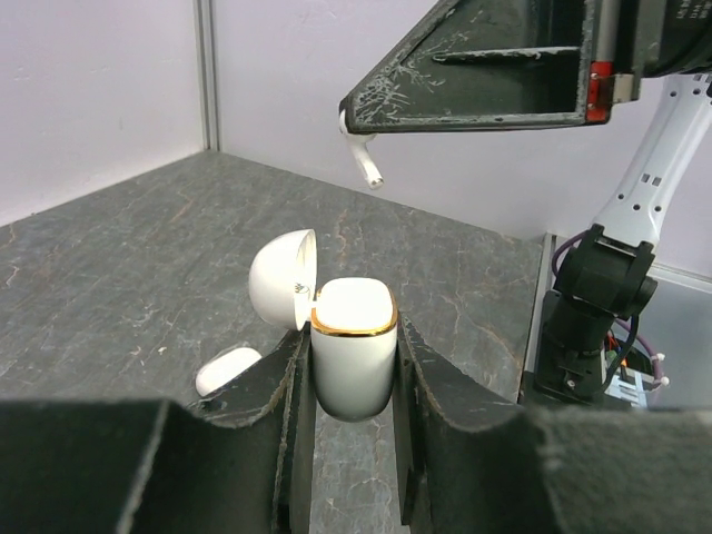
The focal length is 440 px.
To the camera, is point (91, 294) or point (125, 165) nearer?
point (91, 294)

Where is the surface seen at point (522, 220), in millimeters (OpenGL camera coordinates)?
(287, 86, -781)

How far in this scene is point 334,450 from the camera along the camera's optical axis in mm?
376

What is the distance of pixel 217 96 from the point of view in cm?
91.5

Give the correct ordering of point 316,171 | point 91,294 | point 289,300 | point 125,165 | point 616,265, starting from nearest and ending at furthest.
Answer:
point 289,300 < point 616,265 < point 91,294 < point 125,165 < point 316,171

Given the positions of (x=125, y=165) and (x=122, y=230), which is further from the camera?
(x=125, y=165)

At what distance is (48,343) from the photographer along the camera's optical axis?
0.43 meters

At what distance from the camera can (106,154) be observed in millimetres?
748

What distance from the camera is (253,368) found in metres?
0.10

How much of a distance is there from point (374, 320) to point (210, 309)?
438 mm

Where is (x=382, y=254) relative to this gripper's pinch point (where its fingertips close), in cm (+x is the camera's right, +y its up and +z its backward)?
(3.1, 4.1, -50.9)

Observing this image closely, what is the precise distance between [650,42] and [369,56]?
686 millimetres

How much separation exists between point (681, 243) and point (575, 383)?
408 mm

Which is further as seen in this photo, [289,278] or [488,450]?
[289,278]

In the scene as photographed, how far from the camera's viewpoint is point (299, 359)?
103mm

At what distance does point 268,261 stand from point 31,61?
0.70 metres

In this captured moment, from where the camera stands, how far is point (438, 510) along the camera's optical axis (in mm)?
65

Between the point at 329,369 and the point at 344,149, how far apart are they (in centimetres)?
78.8

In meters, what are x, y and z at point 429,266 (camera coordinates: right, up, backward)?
(0.100, 0.004, -0.644)

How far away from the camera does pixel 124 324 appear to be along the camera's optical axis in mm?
470

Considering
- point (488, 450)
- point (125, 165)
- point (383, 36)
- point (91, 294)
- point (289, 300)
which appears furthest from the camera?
point (125, 165)

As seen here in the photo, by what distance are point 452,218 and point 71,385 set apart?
25.56 inches

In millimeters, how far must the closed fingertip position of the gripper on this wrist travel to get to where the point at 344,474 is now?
258

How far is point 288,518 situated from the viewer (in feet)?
0.25

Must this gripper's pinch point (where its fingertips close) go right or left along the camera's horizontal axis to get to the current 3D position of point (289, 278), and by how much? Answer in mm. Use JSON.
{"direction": "left", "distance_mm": 18}

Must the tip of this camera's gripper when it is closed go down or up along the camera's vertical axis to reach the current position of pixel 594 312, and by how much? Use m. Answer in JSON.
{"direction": "down", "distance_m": 0.028}

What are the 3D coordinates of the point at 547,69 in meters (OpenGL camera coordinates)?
(0.066, 0.071, -0.153)
